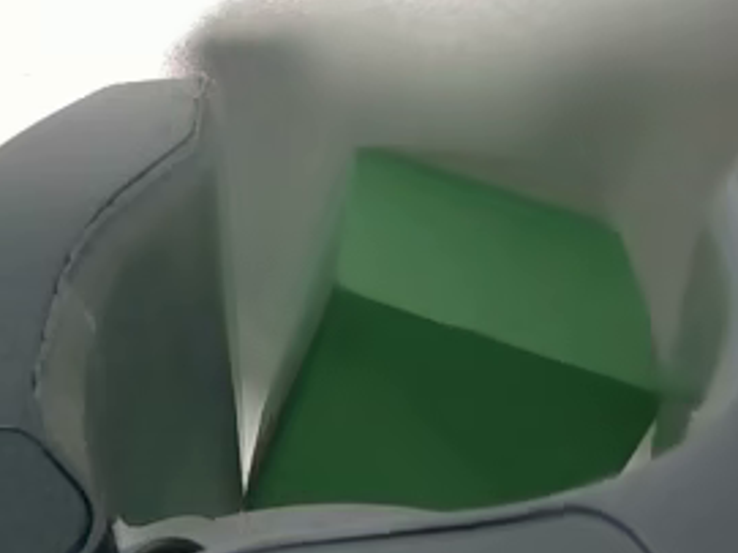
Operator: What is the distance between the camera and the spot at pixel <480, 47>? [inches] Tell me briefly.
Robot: The estimated depth of the spot at pixel <480, 47> from the camera is 5.7 in.
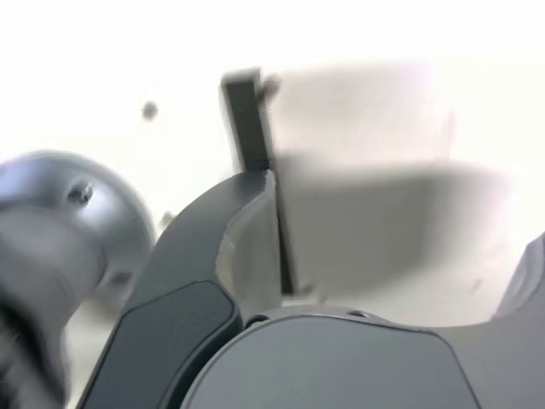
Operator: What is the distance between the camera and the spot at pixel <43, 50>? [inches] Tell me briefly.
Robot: The estimated depth of the spot at pixel <43, 50> from the camera is 6.4 in.
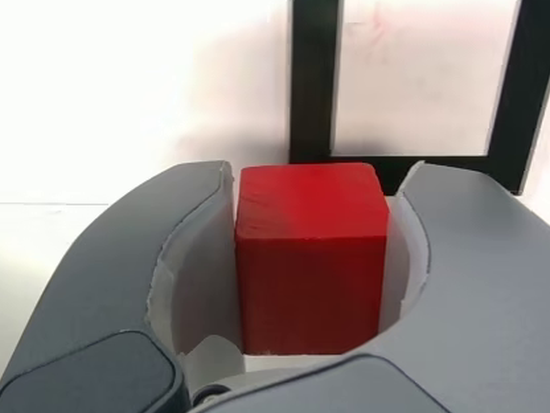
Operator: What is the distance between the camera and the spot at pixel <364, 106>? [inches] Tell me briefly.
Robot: The estimated depth of the spot at pixel <364, 106> from the camera is 8.1 in.
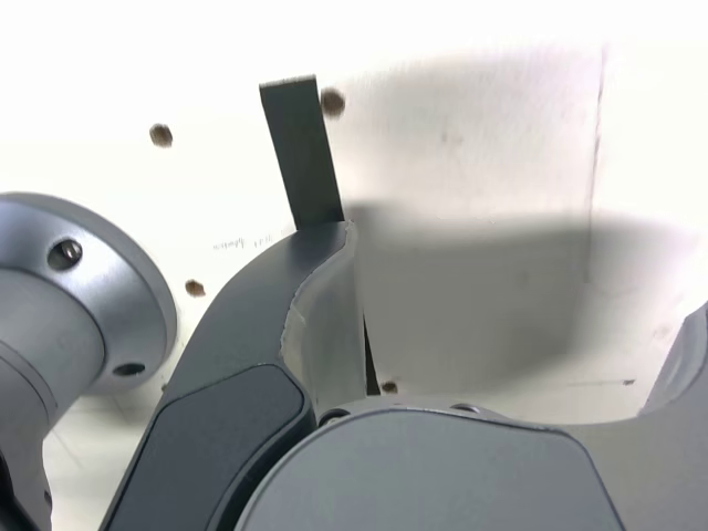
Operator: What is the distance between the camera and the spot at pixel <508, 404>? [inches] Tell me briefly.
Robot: The estimated depth of the spot at pixel <508, 404> from the camera is 8.4 in.
